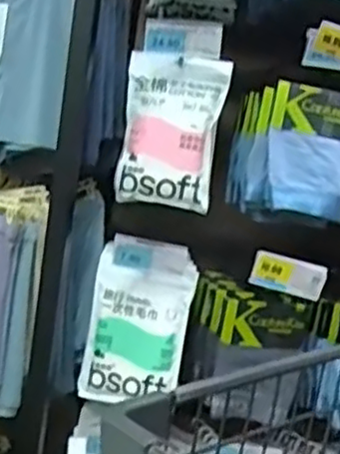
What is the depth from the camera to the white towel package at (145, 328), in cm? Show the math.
Edge pixels: (146, 239), (116, 402)
True span across the line of sight ~ 24.2 cm
Apparent span = sqrt((146 - 116)**2 + (402 - 239)**2) = 166 px
Focal length ~ 690 px
Distance from the camera = focal length * true span / apparent span = 690 * 24.2 / 166 = 100.6 cm
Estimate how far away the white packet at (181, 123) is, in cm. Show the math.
Edge pixels: (182, 56), (160, 205)
True span across the line of sight ~ 21.8 cm
Apparent span = sqrt((182 - 160)**2 + (205 - 56)**2) = 151 px
Distance from the camera = focal length * true span / apparent span = 690 * 21.8 / 151 = 99.6 cm
